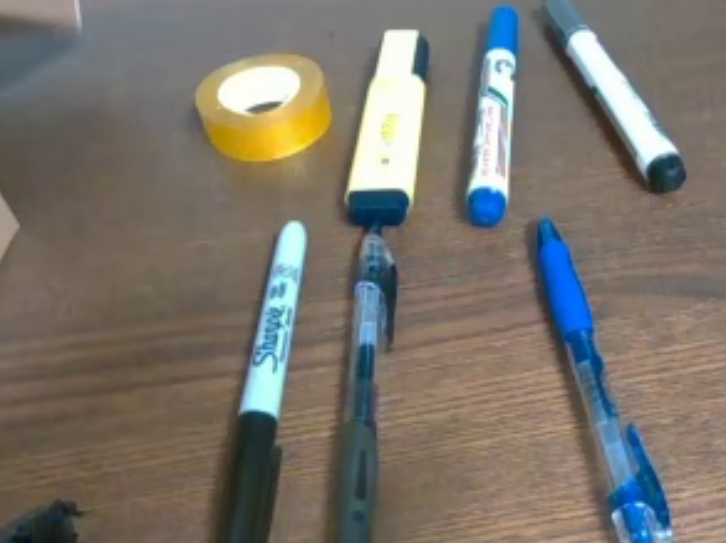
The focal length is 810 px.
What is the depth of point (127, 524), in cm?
23.6
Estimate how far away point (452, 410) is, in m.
0.257
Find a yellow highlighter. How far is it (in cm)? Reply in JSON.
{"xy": [380, 189], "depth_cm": 30.9}
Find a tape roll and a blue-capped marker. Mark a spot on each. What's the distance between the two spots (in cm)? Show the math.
Tape roll: pixel (266, 92), depth ≈ 35.7 cm
Blue-capped marker: pixel (640, 507), depth ≈ 22.2 cm
Offset in the image plane ≈ 19.8 cm
Depth offset = 35.7 - 22.2 = 13.5 cm
Distance = √(offset in the image plane² + depth offset²) = √(19.8² + 13.5²) = 24.0 cm
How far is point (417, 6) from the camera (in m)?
0.426
